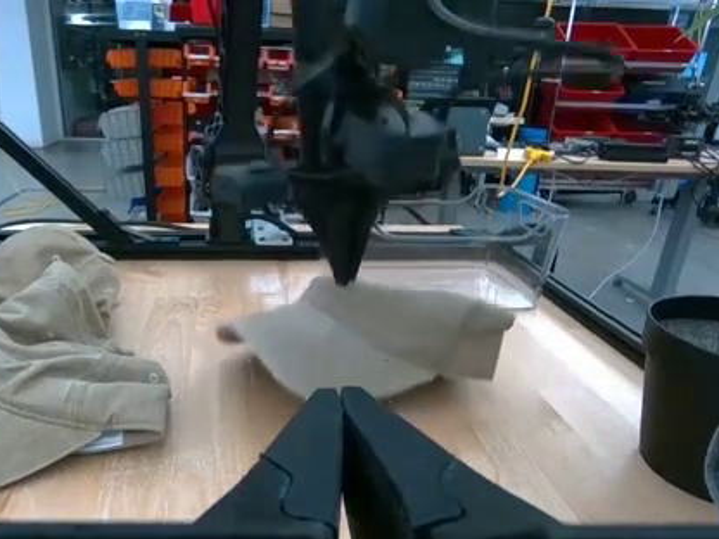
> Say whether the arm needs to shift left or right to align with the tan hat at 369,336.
right
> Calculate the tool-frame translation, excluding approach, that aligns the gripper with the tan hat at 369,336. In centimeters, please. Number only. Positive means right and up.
(5.4, -10.9)
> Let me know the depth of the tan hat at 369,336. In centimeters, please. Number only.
42.5
